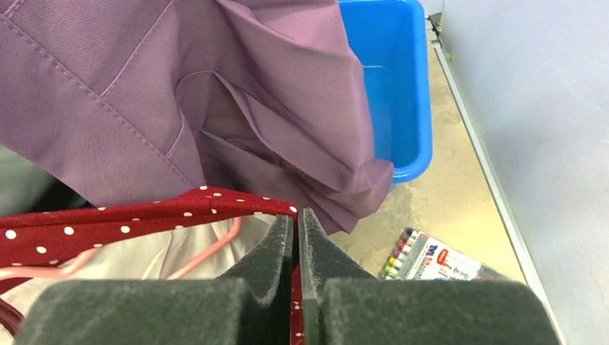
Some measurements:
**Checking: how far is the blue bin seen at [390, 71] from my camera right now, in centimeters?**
Around 62.6 cm

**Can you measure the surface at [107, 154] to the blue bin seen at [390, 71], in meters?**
Around 0.546 m

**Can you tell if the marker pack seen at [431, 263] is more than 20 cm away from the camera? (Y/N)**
Y

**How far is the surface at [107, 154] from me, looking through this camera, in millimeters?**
Around 162 mm

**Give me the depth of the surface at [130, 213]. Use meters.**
Around 0.130 m

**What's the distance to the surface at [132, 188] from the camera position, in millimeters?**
Around 173 mm

